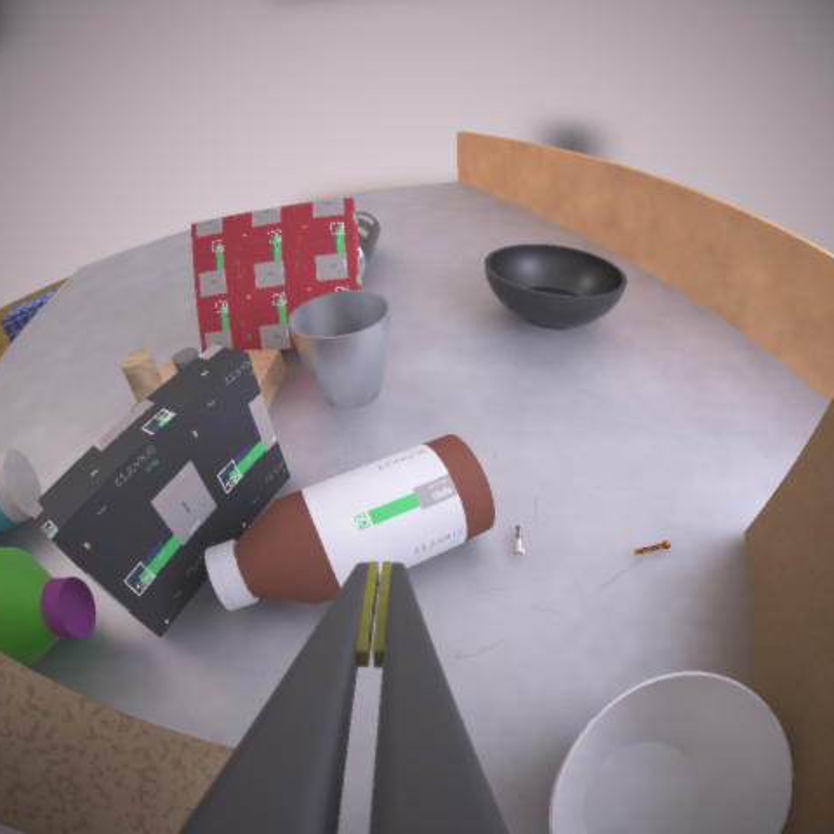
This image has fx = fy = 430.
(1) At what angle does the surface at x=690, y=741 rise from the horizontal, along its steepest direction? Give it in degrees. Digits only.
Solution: 46
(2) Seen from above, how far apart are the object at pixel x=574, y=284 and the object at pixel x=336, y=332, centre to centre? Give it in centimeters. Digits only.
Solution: 21.2
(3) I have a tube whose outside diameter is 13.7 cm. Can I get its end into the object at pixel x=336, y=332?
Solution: no
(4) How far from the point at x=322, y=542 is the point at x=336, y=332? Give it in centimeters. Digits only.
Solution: 18.4
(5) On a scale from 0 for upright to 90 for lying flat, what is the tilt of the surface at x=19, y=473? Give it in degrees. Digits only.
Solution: 0
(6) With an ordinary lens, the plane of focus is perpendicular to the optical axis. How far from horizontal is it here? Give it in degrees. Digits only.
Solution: 49
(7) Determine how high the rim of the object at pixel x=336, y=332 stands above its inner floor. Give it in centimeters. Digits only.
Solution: 5.7
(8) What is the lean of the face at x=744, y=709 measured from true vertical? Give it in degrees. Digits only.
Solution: 12
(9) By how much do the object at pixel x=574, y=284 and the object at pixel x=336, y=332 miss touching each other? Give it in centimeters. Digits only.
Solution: 11.3
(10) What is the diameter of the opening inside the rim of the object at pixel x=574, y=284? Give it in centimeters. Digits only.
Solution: 12.5
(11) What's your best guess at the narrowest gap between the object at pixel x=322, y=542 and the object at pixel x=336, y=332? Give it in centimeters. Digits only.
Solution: 7.6
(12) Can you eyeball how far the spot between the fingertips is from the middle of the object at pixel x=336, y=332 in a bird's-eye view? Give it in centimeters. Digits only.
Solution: 19.4
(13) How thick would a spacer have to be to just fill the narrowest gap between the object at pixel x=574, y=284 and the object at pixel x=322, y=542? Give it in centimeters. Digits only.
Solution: 17.0
